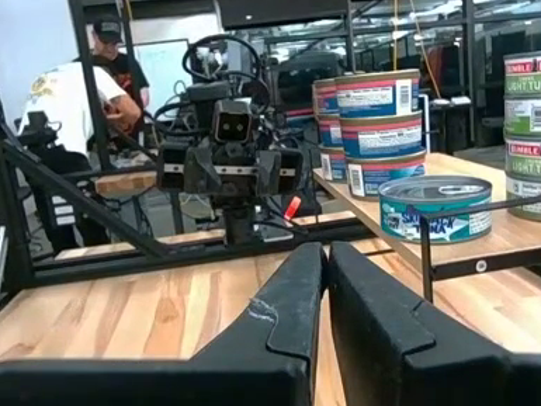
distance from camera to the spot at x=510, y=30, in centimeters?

Approximately 410.3 centimeters.

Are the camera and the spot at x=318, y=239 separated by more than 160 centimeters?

No.

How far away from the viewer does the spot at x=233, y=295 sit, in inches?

Approximately 22.7 inches.

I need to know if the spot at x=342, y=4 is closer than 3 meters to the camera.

No.

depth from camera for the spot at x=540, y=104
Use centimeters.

Approximately 36.8 centimeters.

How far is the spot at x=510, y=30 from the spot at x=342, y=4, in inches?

Approximately 65.3 inches.

